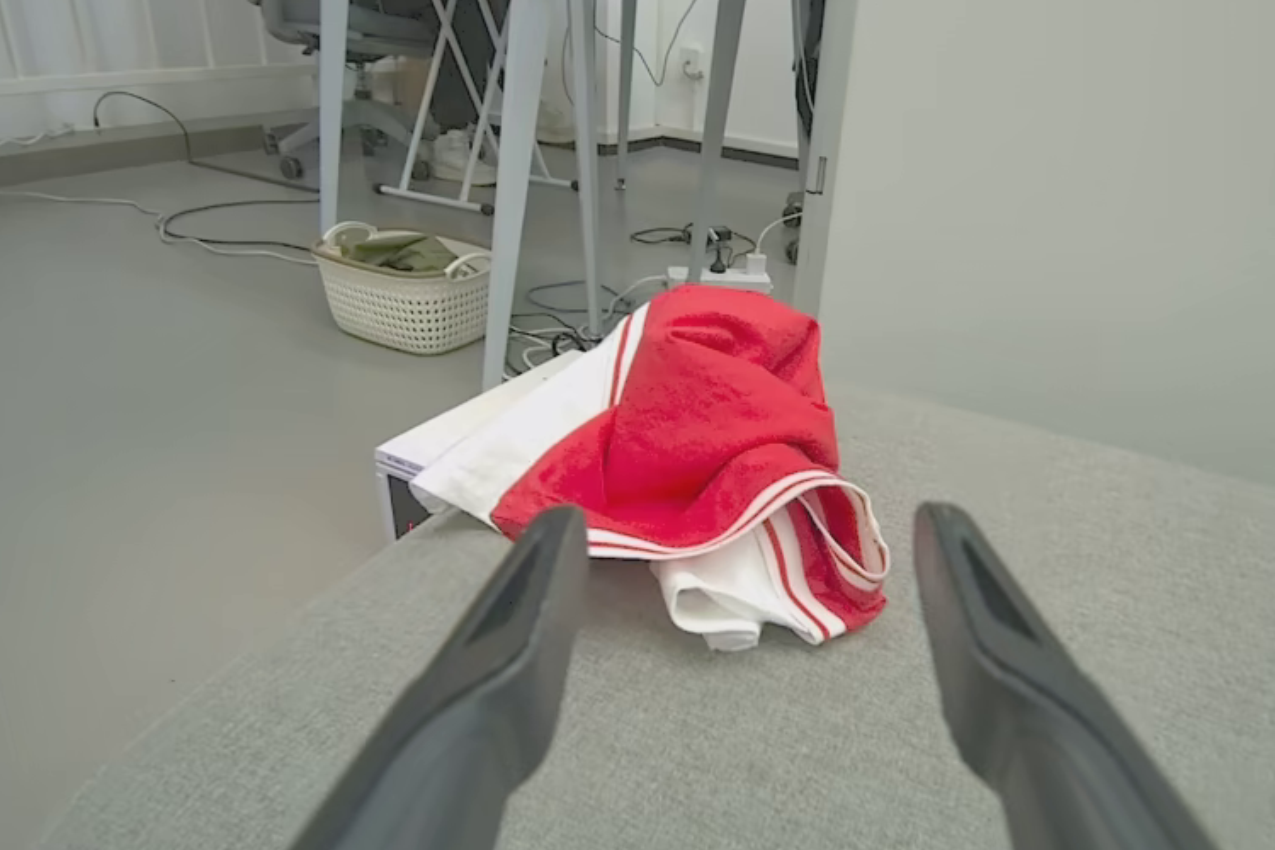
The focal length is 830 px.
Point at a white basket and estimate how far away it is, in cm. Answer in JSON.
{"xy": [407, 293], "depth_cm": 136.0}
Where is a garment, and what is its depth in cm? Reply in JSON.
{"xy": [702, 451], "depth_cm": 34.5}
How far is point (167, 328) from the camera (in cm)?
152.0
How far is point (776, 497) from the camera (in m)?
0.31
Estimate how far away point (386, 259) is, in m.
1.47
